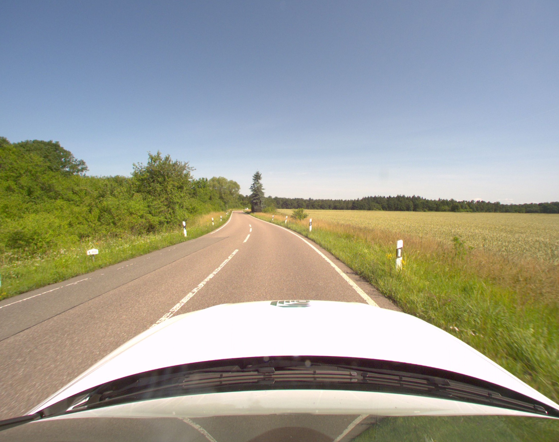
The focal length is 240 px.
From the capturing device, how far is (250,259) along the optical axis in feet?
25.7

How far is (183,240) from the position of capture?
13.4 metres

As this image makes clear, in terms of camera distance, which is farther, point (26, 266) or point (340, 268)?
point (26, 266)

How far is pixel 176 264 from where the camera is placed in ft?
24.8

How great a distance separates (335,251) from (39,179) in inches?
1169

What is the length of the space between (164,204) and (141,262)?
11.0m

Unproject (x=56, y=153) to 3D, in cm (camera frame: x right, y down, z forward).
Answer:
(-5976, -1794, 6601)

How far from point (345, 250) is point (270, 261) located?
272 centimetres

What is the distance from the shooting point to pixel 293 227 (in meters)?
19.2

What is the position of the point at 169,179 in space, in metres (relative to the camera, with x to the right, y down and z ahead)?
(-8.59, -3.23, 18.97)

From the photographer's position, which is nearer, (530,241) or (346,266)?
(346,266)

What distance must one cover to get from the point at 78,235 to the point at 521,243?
25228 mm

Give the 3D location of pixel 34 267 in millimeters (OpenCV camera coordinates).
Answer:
(-6708, 1259, 6905)

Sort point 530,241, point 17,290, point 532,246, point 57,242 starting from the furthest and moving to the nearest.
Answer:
point 530,241 > point 532,246 > point 57,242 > point 17,290

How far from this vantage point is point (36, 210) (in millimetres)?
13699

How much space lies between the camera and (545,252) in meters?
10.5

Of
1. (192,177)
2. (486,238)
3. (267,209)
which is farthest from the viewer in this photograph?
(267,209)

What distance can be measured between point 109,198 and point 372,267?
18796 mm

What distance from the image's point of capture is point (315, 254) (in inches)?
324

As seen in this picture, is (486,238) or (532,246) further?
(486,238)

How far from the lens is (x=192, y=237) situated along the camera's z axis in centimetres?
1472

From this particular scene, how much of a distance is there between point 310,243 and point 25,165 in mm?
30463

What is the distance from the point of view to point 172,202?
1896 centimetres
